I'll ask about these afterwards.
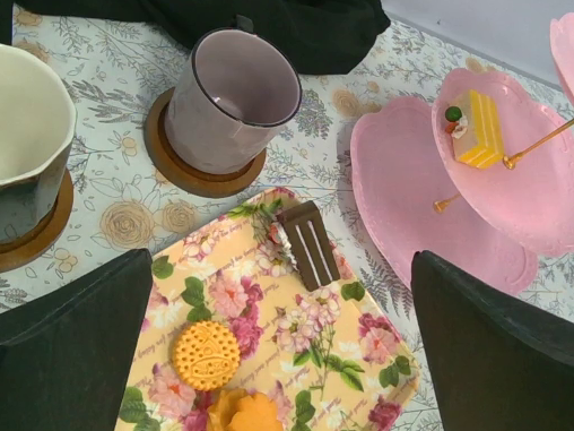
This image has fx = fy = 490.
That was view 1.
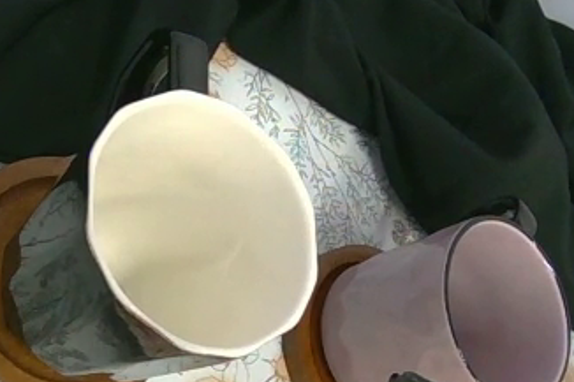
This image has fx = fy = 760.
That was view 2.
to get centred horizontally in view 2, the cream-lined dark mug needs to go right.
